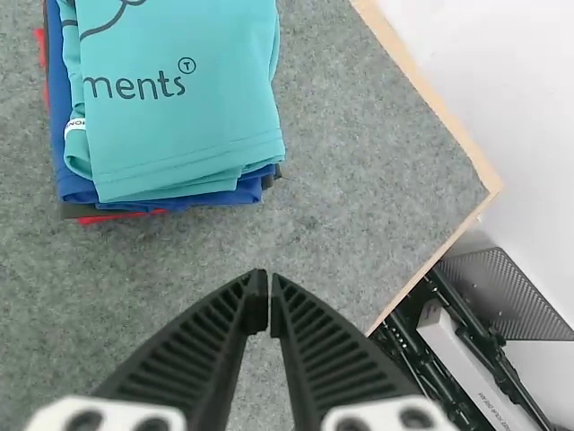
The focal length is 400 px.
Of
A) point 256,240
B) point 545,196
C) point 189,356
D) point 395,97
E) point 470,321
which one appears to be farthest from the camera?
point 470,321

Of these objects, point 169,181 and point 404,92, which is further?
point 404,92

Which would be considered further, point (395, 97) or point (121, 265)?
point (395, 97)

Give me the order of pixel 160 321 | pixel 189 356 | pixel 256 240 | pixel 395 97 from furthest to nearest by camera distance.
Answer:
pixel 395 97
pixel 256 240
pixel 160 321
pixel 189 356

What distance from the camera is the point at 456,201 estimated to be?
0.421m

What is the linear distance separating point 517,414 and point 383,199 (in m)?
1.000

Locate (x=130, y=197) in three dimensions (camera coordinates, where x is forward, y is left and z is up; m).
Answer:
(0.256, 0.105, 0.011)

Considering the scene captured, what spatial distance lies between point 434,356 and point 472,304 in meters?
0.189

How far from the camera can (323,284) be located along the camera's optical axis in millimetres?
349

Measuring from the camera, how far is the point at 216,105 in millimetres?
265

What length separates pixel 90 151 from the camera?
24.2cm

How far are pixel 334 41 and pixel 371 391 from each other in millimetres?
389

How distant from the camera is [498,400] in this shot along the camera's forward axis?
106.1 cm

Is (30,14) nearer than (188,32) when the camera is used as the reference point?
No

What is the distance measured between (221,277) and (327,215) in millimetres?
110

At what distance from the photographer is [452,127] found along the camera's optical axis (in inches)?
17.37

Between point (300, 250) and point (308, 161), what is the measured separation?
0.083 m

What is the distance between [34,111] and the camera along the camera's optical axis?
0.968ft

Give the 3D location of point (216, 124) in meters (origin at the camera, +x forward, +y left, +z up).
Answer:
(0.262, 0.052, 0.059)

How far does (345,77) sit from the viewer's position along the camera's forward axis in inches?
15.95

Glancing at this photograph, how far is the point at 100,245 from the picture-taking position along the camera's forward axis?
293 mm

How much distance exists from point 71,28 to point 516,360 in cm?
120.1

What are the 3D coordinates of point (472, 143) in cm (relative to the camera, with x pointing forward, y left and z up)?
(44.9, -19.4, 8.0)
